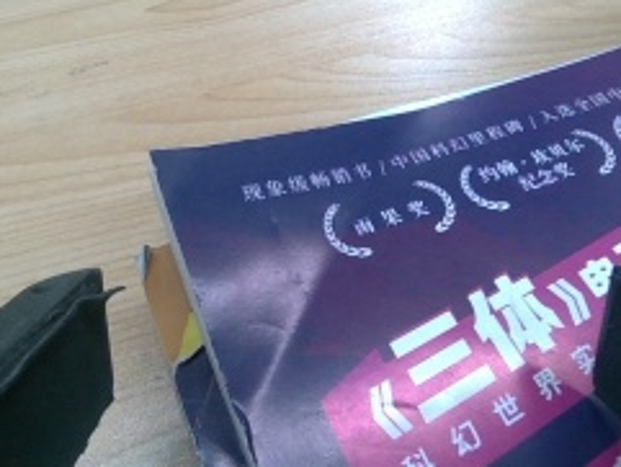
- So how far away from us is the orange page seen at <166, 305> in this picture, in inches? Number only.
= 4.7
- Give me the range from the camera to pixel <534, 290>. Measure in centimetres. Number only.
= 11.4
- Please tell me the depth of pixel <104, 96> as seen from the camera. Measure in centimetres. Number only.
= 19.1
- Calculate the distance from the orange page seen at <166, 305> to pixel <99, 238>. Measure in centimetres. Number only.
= 5.1
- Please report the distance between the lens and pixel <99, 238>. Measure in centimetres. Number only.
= 15.7
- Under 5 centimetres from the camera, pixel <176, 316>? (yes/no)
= no
